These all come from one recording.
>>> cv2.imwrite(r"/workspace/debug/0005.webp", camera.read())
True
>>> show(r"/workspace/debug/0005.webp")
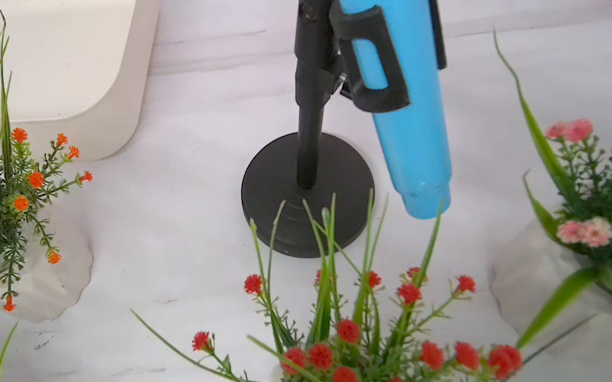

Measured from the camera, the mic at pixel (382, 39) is 19.2 cm away.
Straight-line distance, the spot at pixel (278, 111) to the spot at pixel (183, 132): 9.8 cm.
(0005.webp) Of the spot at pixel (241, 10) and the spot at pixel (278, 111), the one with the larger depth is the spot at pixel (241, 10).
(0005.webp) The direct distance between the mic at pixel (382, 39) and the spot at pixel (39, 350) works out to 33.0 cm.
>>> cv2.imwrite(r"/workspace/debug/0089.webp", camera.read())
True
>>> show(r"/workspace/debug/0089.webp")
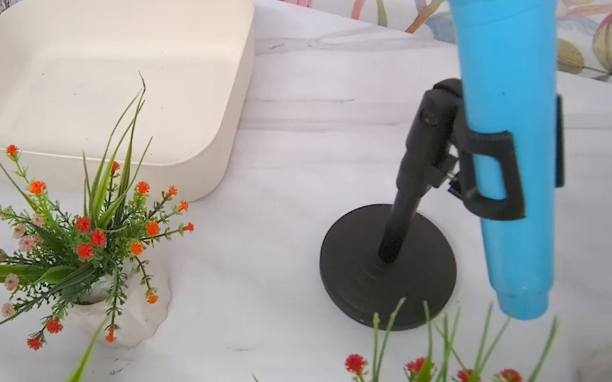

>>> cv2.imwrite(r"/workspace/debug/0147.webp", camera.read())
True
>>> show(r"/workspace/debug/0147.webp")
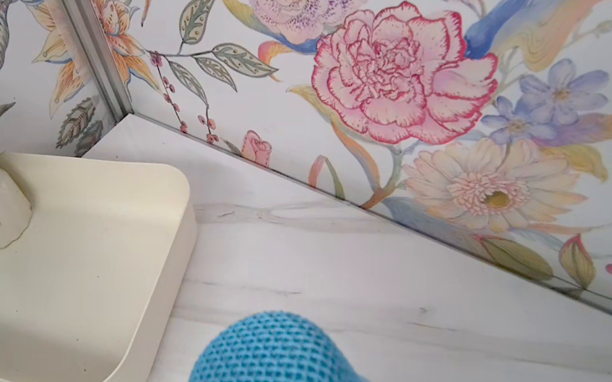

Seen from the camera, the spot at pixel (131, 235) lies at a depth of 48.6 cm.
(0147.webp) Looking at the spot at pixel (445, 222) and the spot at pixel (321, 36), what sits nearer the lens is the spot at pixel (321, 36).
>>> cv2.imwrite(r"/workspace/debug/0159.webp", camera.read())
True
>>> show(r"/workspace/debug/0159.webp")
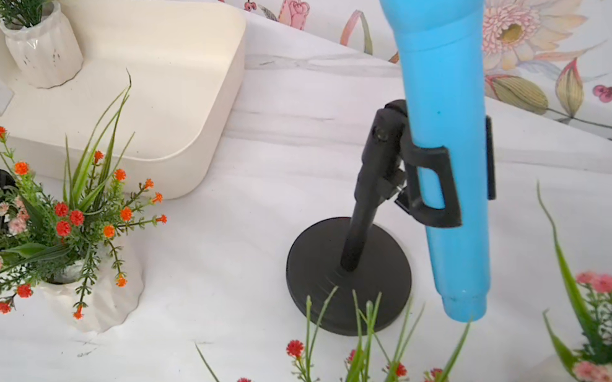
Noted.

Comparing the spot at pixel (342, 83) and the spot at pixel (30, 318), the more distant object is the spot at pixel (342, 83).
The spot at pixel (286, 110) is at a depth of 54.6 cm.
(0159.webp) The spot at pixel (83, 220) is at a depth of 26.0 cm.
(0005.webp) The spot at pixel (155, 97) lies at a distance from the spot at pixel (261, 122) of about 12.1 cm.
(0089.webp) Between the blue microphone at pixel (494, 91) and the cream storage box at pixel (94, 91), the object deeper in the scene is the cream storage box.
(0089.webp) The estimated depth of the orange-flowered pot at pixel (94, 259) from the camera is 23.7 cm.
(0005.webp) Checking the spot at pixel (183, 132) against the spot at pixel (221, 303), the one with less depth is the spot at pixel (221, 303).
